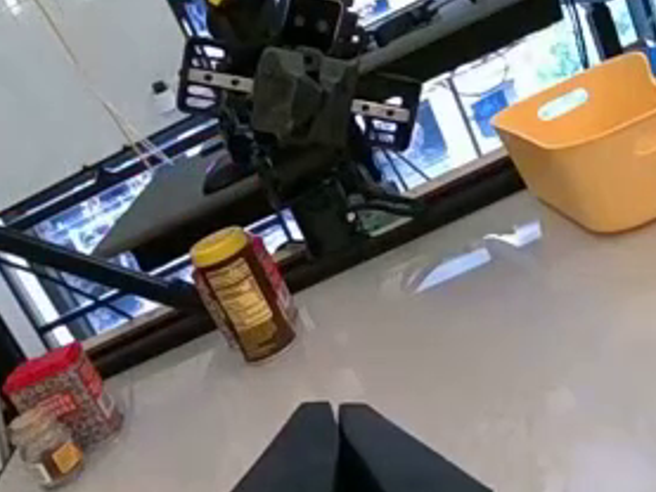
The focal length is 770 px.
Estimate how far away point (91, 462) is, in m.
0.605
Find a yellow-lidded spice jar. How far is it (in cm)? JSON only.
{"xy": [240, 285], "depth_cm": 62.7}
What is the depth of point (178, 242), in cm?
88.8
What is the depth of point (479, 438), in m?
0.407
